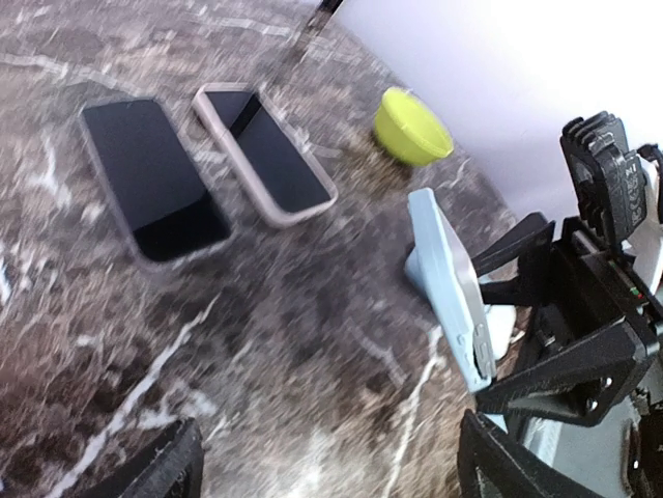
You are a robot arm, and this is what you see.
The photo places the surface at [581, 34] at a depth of 44.5 centimeters.
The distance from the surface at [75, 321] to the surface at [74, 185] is 9.3 centimeters.
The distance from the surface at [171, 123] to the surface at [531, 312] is 49.1 centimeters.
